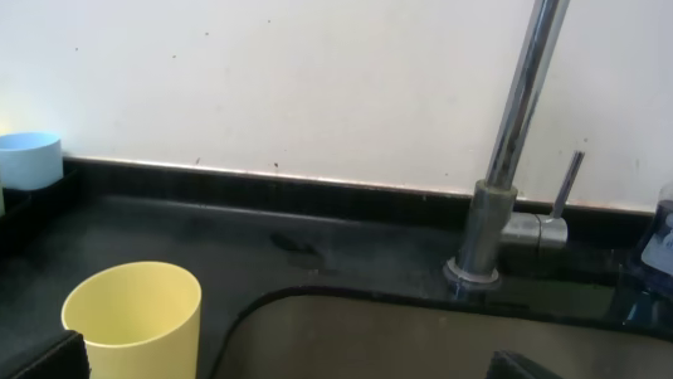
- Counting pixel rows from the top of the image, which of the yellow cup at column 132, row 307 or the faucet has the lower row index? Return JSON.
- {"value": "the faucet"}
- To come at the faucet from its side facing the gripper, should you approach it from its left or right, in the camera's view? Return JSON.
- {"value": "left"}
- Is the faucet in the direction the gripper goes when it moves right in the camera image? Return JSON.
- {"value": "yes"}
- If pixel rows were numbered from the bottom of the photo upward, which of the faucet or the yellow cup would sit on a lower-numbered row? Return JSON.
- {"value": "the yellow cup"}
